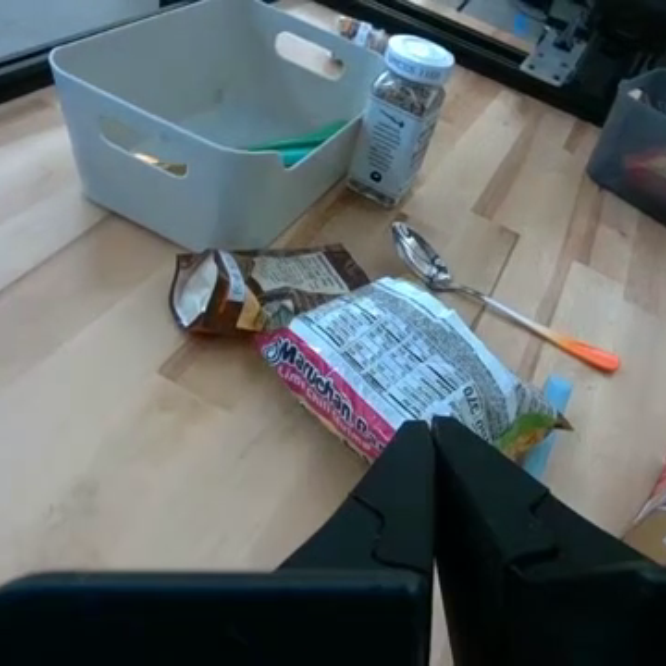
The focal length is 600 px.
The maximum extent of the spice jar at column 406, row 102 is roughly 4.3in.
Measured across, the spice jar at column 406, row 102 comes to 1.8in.
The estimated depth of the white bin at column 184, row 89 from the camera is 17.1in.
